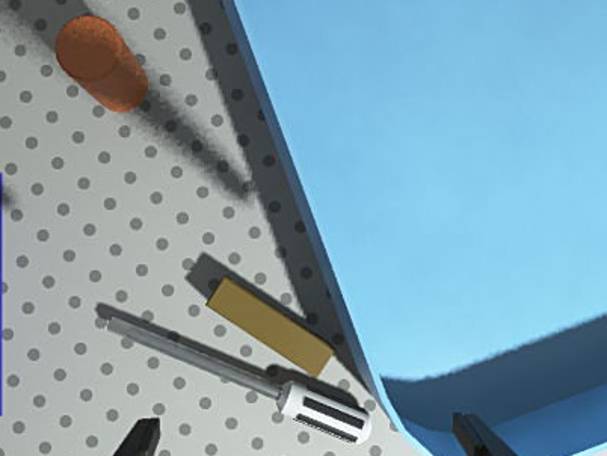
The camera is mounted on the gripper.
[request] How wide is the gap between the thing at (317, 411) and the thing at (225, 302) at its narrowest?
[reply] 0.5 cm.
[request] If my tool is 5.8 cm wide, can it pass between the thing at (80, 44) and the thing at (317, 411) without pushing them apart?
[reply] Yes.
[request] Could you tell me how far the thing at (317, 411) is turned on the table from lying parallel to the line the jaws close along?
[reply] 24°.
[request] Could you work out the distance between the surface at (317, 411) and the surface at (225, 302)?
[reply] 6.2 cm.
